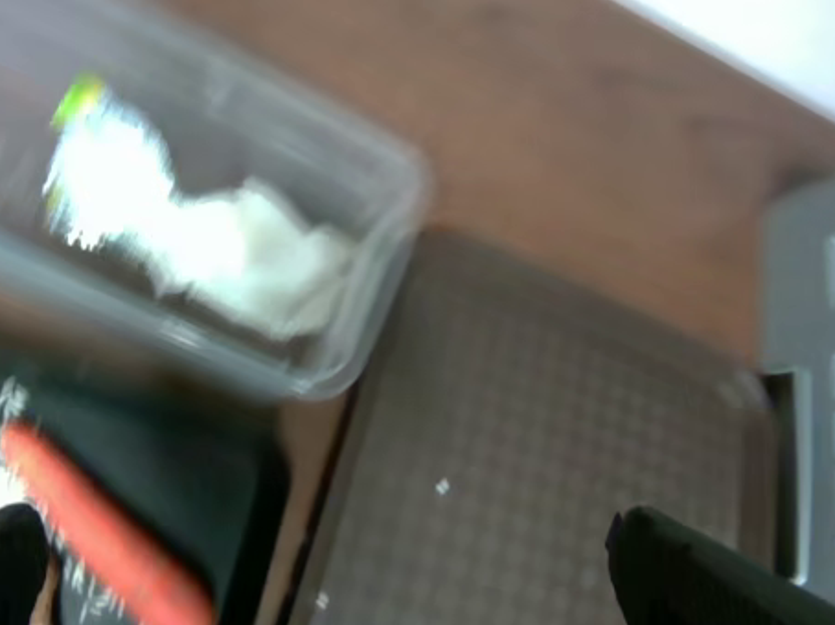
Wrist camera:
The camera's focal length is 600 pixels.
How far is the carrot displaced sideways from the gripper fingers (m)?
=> Left by 0.094 metres.
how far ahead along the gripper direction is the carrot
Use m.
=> 0.127 metres.
